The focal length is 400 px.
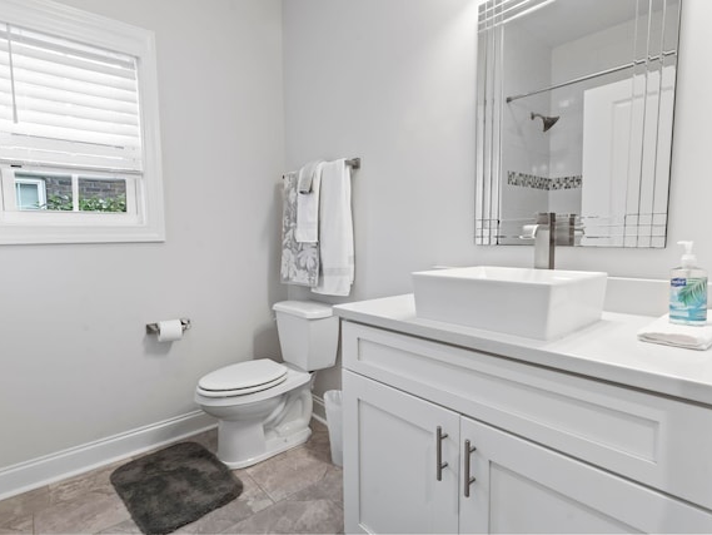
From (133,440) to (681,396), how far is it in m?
2.23

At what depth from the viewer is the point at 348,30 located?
198 centimetres

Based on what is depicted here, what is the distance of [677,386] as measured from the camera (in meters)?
0.66

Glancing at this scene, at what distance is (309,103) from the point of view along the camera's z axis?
7.41ft

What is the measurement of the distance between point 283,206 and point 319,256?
20.5 inches

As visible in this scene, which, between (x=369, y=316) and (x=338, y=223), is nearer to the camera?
(x=369, y=316)

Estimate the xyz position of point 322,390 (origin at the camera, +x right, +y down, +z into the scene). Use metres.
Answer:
(-0.20, 0.71, 2.32)

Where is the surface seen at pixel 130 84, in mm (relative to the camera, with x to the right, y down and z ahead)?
(-1109, -898, 1945)

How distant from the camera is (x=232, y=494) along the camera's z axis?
1670mm

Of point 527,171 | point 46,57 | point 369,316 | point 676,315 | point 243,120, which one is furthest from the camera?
point 243,120

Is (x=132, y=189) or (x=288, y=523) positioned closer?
(x=288, y=523)

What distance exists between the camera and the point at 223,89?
7.29 feet

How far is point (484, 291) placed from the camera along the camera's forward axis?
96 centimetres

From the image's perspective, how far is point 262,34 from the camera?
2352 mm

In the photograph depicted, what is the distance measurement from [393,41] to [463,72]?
421 mm

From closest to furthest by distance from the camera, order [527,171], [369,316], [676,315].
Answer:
[676,315], [369,316], [527,171]

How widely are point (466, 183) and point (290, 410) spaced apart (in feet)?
4.67

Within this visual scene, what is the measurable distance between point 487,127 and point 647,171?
0.53m

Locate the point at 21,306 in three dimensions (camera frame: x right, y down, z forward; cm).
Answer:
(-145, 17, 170)

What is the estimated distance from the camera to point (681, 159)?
1.07 metres

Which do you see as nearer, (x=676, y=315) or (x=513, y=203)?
(x=676, y=315)

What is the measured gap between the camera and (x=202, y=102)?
7.04 feet

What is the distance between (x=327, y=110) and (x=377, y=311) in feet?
4.43
